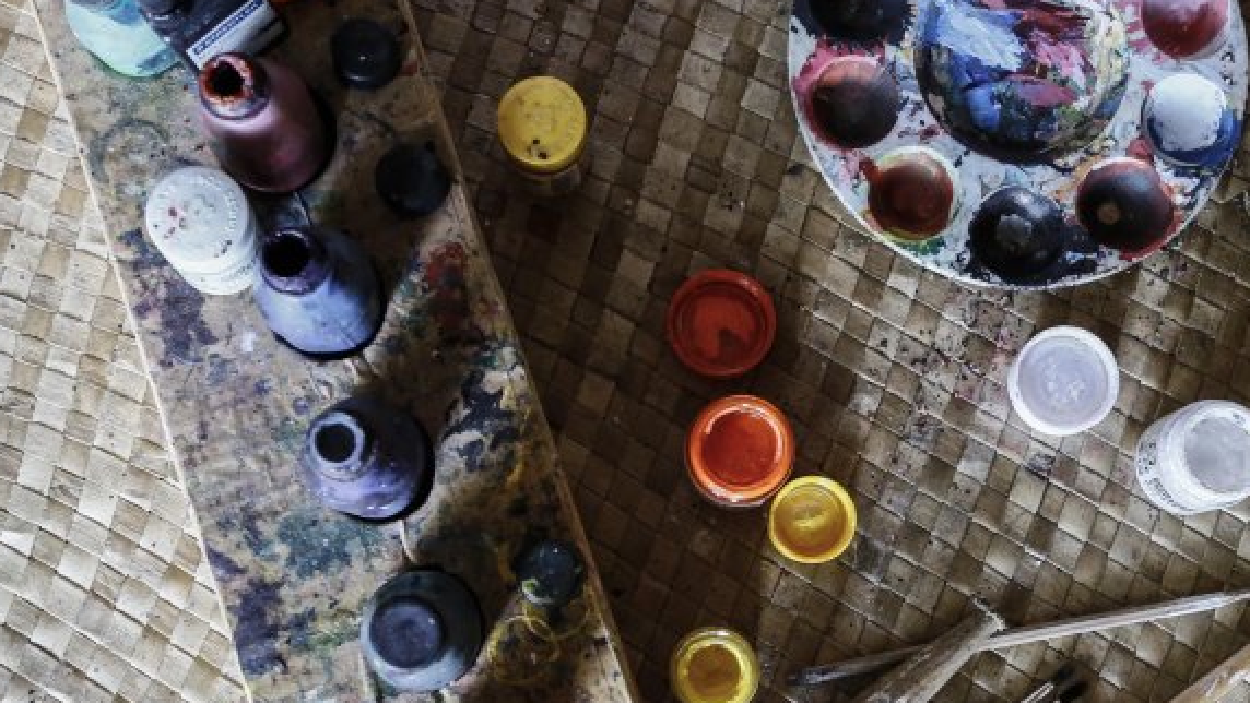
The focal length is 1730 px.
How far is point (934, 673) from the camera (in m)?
0.650
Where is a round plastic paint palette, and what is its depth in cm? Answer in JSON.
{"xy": [1017, 64], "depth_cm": 69.6}
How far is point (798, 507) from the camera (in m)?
0.668
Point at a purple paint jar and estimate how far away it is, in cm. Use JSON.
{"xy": [263, 123], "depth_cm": 57.4}
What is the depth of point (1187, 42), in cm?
70.1
